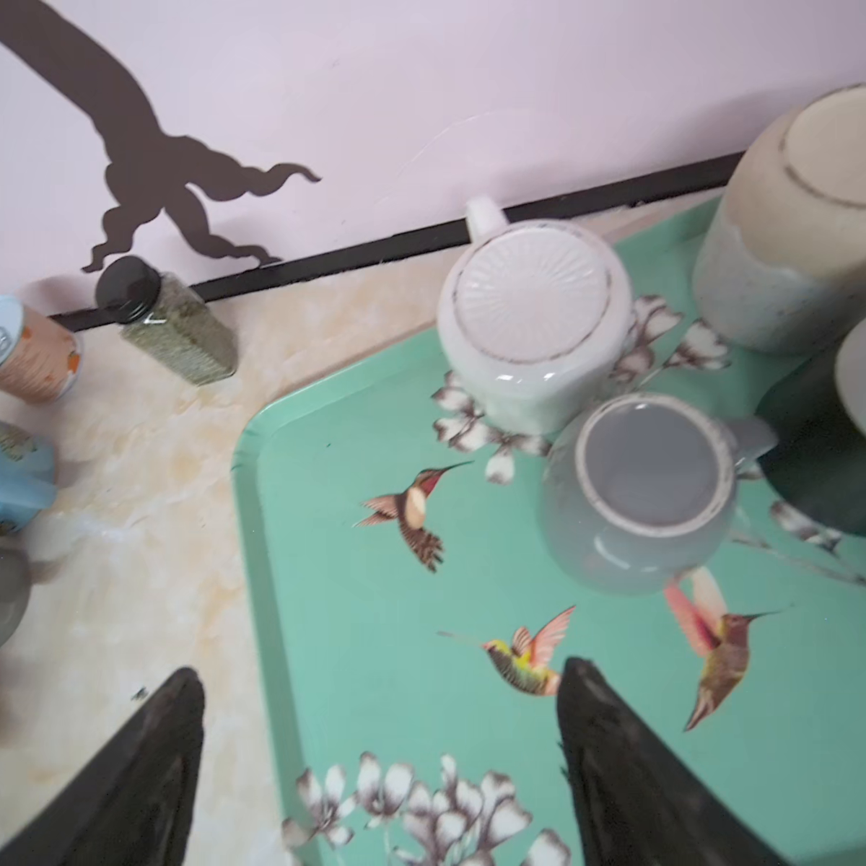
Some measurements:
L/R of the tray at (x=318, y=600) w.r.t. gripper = left
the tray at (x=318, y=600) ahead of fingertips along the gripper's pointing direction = 16.3 cm
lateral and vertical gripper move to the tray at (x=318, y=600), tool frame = left: 3.4 cm; down: 15.1 cm
